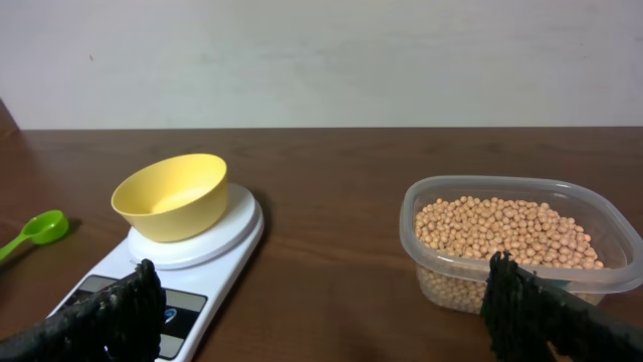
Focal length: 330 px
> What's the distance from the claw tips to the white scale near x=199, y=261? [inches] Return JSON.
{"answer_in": 9.6}
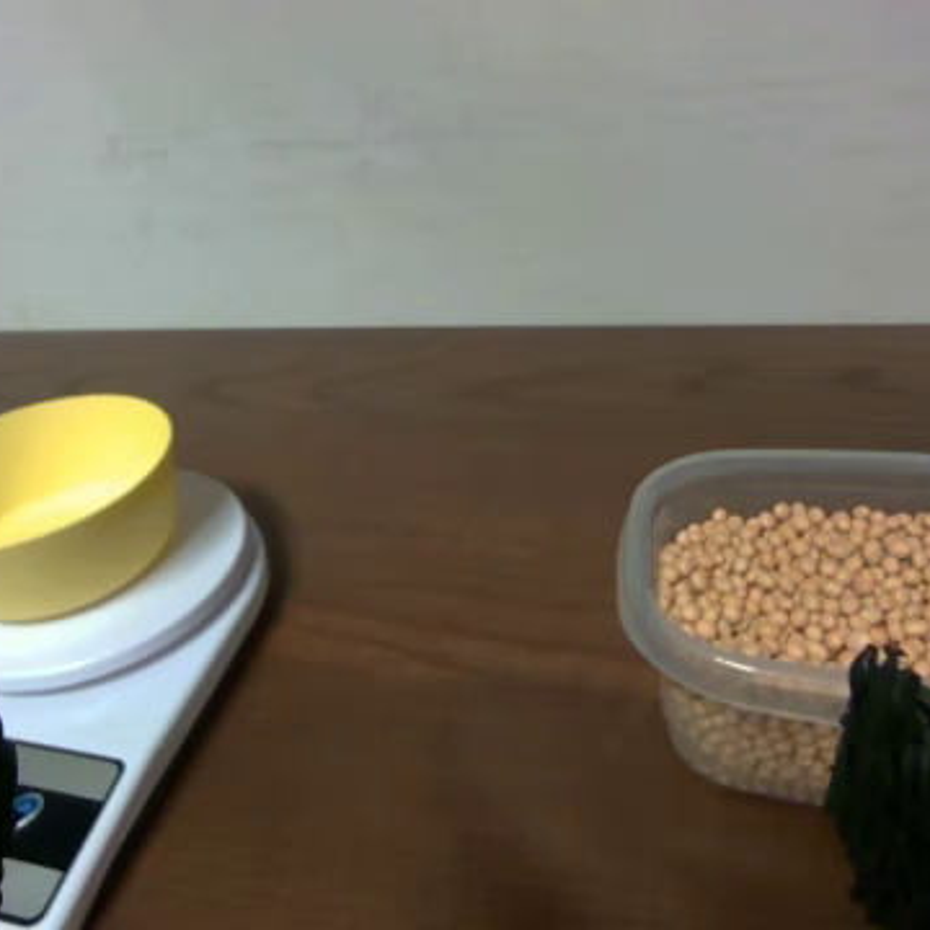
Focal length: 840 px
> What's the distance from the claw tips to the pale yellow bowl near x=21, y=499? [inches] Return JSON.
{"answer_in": 13.3}
